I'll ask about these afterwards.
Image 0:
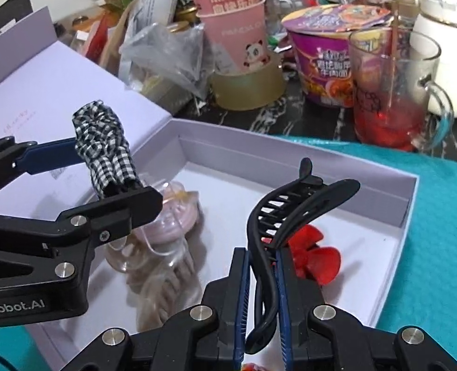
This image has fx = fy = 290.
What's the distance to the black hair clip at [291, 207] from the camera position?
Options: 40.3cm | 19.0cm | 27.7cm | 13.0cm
13.0cm
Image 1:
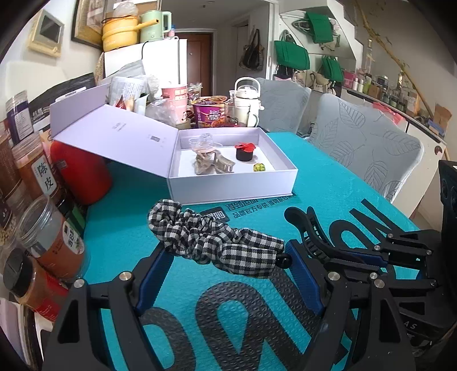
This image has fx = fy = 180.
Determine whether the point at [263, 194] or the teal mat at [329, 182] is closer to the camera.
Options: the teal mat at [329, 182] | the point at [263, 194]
the point at [263, 194]
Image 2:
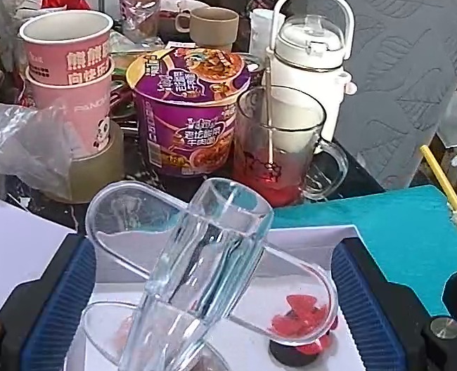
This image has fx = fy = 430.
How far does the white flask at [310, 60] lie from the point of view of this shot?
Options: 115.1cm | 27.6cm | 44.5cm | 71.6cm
44.5cm
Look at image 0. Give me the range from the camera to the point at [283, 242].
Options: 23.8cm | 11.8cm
11.8cm
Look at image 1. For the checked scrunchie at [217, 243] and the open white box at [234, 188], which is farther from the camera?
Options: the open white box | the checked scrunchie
the open white box
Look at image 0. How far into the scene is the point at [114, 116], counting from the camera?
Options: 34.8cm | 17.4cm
17.4cm
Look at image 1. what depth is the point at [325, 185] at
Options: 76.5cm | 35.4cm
35.4cm
